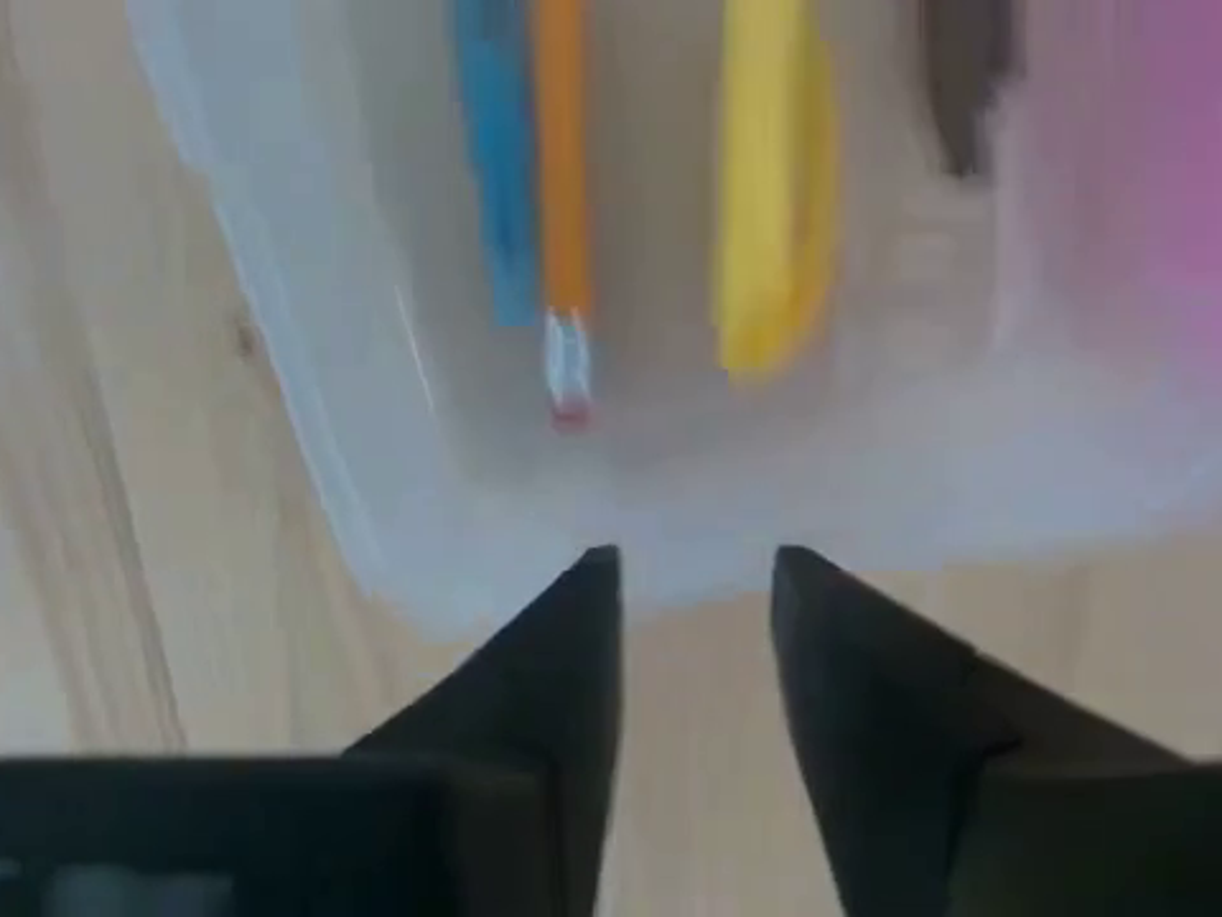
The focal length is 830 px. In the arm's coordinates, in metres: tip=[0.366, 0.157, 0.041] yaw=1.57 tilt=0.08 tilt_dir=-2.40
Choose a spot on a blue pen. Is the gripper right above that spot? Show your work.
Blue pen: pixel (490, 156)
Going straight down, the gripper lands at: (685, 485)
Offset right in the image ≈ -0.032 m
Offset up in the image ≈ 0.056 m
Image right, in the arm's axes = (cos(yaw), sin(yaw)) = (cos(1.57), sin(1.57)) = (0.001, 1.000)
Image up, in the arm's axes = (-sin(yaw), cos(yaw)) = (-1.000, 0.001)
Move = offset right × image right + offset up × image up = -0.032 × (0.001, 1.000) + 0.056 × (-1.000, 0.001) = (-0.056, -0.032) m
Goal = tip + move = (0.366, 0.157) + (-0.056, -0.032) = (0.310, 0.125) m
Length of the move = √((-0.056)² + (-0.032)²) = 0.064 m
Lined up (within 0.02 m)? 0.064 ≥ 0.02, so no
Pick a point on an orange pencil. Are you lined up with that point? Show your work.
Orange pencil: pixel (561, 179)
Going straight down, the gripper lands at: (685, 485)
Offset right in the image ≈ -0.021 m
Offset up in the image ≈ 0.053 m
Image right, in the arm's axes = (cos(yaw), sin(yaw)) = (cos(1.57), sin(1.57)) = (0.001, 1.000)
Image up, in the arm's axes = (-sin(yaw), cos(yaw)) = (-1.000, 0.001)
Move = offset right × image right + offset up × image up = -0.021 × (0.001, 1.000) + 0.053 × (-1.000, 0.001) = (-0.053, -0.021) m
Goal = tip + move = (0.366, 0.157) + (-0.053, -0.021) = (0.313, 0.136) m
Length of the move = √((-0.053)² + (-0.021)²) = 0.057 m
Lined up (within 0.02 m)? 0.057 ≥ 0.02, so no
